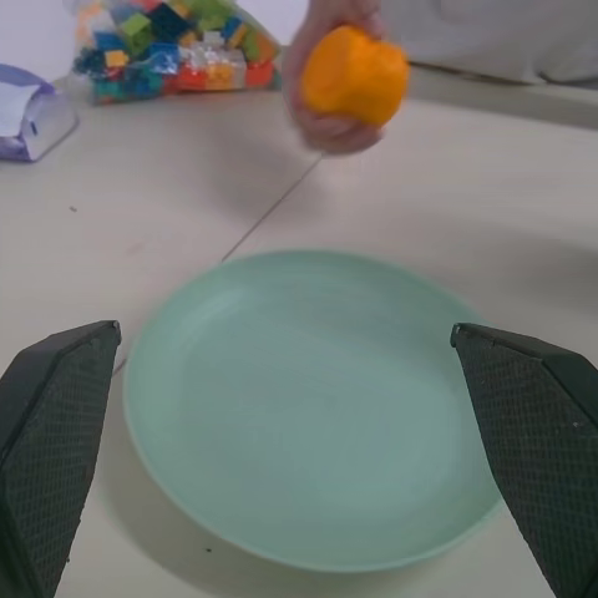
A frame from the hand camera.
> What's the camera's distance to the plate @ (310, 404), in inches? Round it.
That's 10 in.
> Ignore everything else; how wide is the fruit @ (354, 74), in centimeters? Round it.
It measures about 7 cm.
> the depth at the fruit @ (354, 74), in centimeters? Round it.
About 32 cm from the camera.
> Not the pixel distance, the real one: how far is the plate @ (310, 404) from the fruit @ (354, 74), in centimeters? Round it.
That's roughly 22 cm.
